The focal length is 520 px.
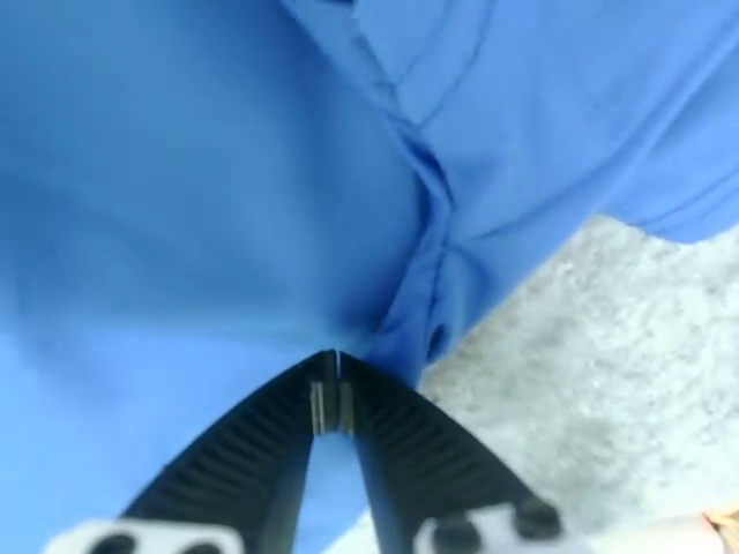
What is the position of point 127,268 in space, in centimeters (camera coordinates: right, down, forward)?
(-5.5, -0.2, 12.0)

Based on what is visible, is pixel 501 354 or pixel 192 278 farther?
pixel 501 354

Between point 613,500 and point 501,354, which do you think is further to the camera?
point 613,500

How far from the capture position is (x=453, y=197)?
112mm

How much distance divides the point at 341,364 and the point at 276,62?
69 millimetres

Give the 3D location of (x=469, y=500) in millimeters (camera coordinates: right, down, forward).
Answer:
(16, 35, 83)

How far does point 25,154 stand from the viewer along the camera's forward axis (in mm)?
104

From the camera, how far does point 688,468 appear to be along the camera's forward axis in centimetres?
20.0

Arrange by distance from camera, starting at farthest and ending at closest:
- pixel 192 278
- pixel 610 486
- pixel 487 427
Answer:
pixel 610 486 > pixel 487 427 > pixel 192 278

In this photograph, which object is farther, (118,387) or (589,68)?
(118,387)

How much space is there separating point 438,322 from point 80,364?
0.297 feet

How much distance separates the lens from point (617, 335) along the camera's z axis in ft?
0.50

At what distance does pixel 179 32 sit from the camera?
0.09m

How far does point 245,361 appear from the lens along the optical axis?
0.434ft

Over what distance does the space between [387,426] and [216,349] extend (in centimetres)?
5.0

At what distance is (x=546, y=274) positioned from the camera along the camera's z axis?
13.3 centimetres

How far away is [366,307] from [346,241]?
18mm

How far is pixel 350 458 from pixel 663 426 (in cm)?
11.9

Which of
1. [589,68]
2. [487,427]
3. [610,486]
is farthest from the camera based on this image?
[610,486]

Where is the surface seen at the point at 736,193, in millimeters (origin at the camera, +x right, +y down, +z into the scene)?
(79, -18, 112)

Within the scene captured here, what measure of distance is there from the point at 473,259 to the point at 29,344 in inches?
4.24

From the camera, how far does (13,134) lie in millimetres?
101

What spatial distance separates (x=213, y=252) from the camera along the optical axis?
4.73 inches
